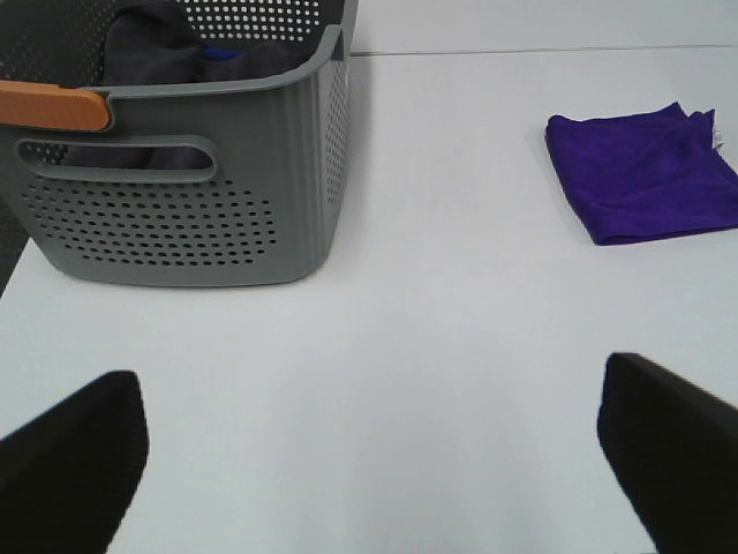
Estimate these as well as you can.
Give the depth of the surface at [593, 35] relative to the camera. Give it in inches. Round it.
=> 28 inches
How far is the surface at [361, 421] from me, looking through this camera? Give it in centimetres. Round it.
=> 38 centimetres
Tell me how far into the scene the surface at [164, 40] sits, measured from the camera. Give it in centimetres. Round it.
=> 58 centimetres
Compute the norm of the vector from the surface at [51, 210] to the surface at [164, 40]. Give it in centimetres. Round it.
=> 27 centimetres
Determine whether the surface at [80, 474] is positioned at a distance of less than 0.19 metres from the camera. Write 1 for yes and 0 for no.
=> 1
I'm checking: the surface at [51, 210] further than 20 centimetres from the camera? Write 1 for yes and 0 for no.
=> 1
